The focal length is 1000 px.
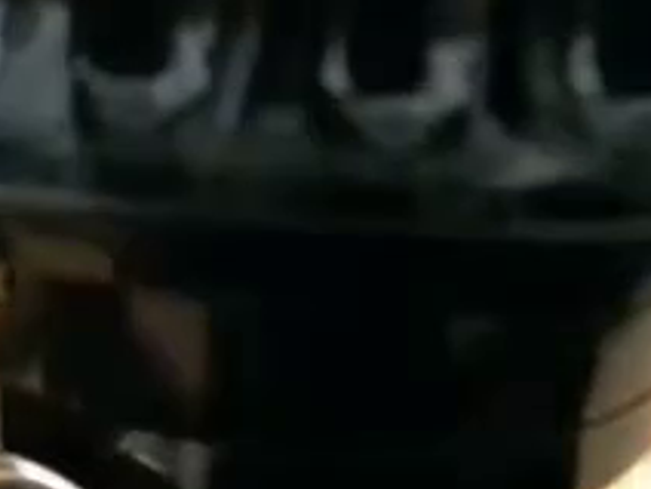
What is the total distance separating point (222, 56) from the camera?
0.05 m

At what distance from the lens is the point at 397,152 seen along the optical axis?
0.173 ft

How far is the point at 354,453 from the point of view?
0.189ft

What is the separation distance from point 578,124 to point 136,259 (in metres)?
0.02

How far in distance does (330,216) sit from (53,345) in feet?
0.06

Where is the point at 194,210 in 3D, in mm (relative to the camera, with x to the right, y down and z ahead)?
(-7, -2, 50)

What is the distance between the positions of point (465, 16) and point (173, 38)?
0.01 meters

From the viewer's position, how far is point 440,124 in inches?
2.11

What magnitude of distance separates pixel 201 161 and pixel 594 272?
2.0 centimetres

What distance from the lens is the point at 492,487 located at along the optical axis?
0.06 meters

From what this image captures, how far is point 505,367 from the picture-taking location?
57 mm

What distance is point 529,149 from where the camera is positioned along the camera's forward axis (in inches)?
2.11

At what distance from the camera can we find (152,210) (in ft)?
0.16

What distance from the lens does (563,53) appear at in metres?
0.05

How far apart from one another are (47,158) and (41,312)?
1.1 centimetres

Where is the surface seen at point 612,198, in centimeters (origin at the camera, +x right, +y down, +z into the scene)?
(1.3, -0.2, 5.2)

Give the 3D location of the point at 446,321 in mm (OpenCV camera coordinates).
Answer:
(6, 4, 54)
